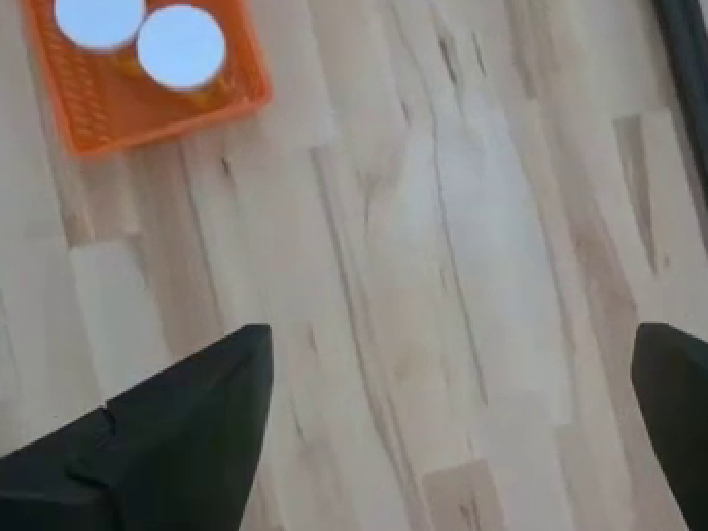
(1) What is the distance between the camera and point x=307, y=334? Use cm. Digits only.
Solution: 41.7
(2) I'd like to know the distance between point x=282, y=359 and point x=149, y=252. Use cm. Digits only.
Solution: 10.4
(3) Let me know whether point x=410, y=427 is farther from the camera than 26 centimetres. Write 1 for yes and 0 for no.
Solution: 1
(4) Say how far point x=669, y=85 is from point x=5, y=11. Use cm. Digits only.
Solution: 42.6
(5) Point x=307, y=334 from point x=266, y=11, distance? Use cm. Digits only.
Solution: 20.5
